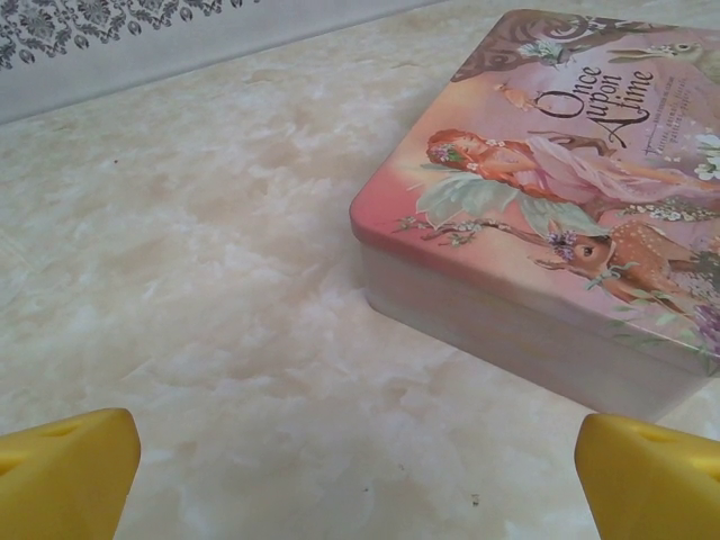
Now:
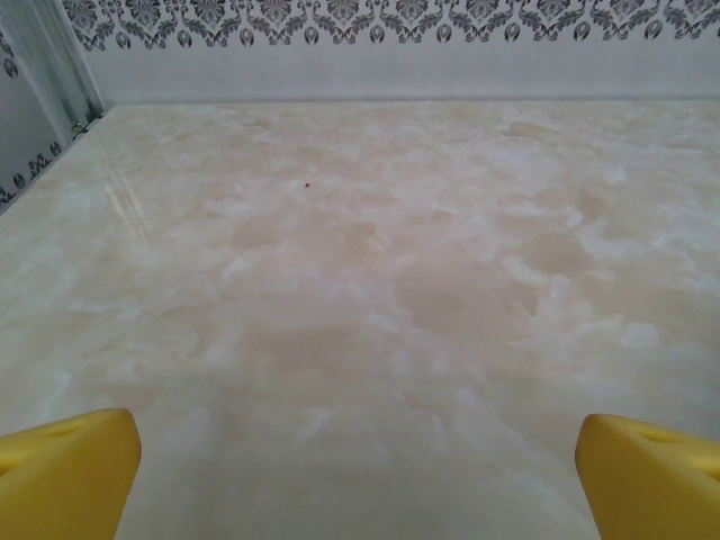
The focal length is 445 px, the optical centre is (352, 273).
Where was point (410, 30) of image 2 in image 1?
[159, 18]
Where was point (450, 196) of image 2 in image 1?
[214, 139]
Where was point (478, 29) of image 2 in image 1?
[210, 5]
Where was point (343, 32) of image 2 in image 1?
[106, 33]
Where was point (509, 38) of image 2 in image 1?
[236, 6]
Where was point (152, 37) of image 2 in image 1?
out of view
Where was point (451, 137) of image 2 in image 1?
[211, 96]
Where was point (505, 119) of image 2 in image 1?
[248, 70]
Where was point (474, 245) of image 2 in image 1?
[230, 166]
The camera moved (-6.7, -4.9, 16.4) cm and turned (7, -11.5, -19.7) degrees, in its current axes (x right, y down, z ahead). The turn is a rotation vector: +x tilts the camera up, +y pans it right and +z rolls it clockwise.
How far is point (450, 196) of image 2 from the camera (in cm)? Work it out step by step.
In image 1: (214, 139)
Lens distortion: small
Corrected for the turn = (214, 139) rotated by (-7, 11.5, 19.7) degrees = (349, 178)
Disparity in x = 349 - 450 = -101 px
Pixels from centre = 349 - 352 = -3 px
Depth = (focal length * move right - pixels from centre * move ahead) / disparity = (445 * (-6.7) - (-3) * 16.4) / (-101) = (-2981.5 - (-49.2)) / (-101) = -2932.3 / (-101) = 29.0 cm
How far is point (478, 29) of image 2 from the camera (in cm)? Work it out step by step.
In image 1: (210, 5)
Lens distortion: small
Corrected for the turn = (210, 5) rotated by (-7, 11.5, 19.7) degrees = (388, 64)
Disparity in x = 388 - 478 = -90 px
Pixels from centre = 388 - 352 = 36 px
Depth = (focal length * move right - pixels from centre * move ahead) / disparity = (445 * (-6.7) - 36 * 16.4) / (-90) = (-2981.5 - 590.4) / (-90) = -3571.9 / (-90) = 39.7 cm
